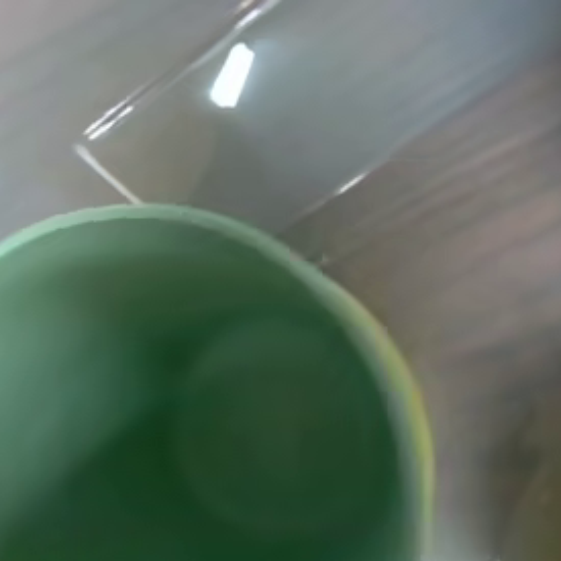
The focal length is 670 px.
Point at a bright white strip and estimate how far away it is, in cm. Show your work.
Location: (227, 88)
Edges: (218, 105), (248, 47)
Size in pixels = sqrt((248 - 218)^2 + (105 - 47)^2) = 65 px
Actual size: about 2.2 cm
Distance from the camera = focal length * actual size / size in pixels = 670 * 2.2 / 65 = 22.7 cm
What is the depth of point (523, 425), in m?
0.20
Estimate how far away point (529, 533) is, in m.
0.20
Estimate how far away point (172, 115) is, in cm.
22.8
